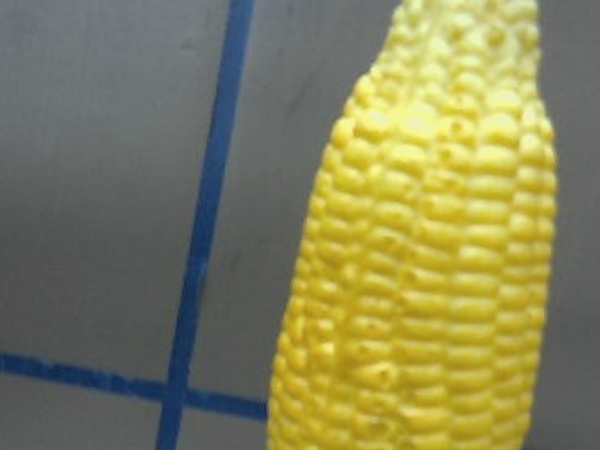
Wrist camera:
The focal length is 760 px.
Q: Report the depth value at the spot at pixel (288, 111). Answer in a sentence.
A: I'd estimate 34.8 cm.
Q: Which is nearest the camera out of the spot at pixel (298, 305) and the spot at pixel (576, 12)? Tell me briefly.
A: the spot at pixel (298, 305)
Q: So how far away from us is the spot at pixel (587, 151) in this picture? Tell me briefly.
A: Close to 34.6 cm.
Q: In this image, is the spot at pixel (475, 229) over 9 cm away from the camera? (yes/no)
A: yes
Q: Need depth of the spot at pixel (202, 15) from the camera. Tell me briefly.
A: 34.2 cm, roughly.
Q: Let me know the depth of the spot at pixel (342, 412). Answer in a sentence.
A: The spot at pixel (342, 412) sits about 12.1 cm away.
